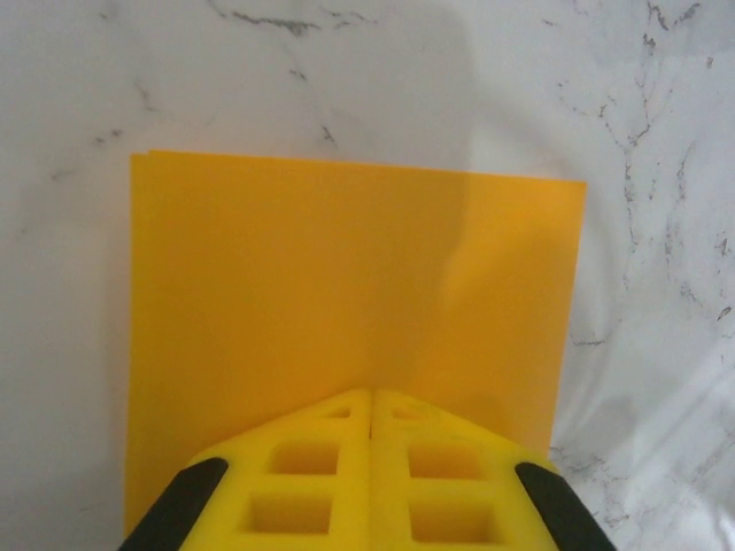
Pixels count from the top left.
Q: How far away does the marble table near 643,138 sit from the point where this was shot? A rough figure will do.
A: 5 inches
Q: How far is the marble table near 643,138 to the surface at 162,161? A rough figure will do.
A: 5 inches
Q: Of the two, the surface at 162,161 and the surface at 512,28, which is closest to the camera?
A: The surface at 162,161
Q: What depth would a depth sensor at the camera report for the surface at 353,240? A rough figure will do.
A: 3 inches
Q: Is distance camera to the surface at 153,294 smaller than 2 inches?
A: No
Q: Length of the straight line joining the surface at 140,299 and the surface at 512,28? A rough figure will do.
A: 3 inches
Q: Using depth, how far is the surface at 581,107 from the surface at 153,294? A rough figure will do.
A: 4 inches
